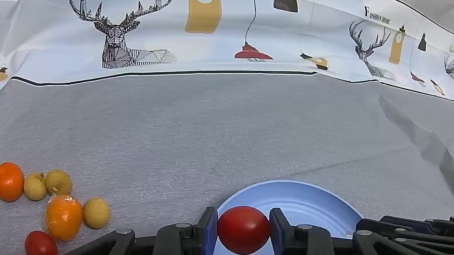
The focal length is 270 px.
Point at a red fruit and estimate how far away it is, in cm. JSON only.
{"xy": [243, 227], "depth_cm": 14.0}
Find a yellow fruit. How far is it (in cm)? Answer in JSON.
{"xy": [97, 211], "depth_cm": 21.2}
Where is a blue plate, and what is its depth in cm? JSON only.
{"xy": [306, 203], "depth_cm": 29.7}
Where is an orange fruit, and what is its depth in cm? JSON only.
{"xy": [64, 214], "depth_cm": 19.0}
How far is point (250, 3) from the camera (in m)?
0.482
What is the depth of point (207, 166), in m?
0.308
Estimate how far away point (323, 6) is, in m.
0.540
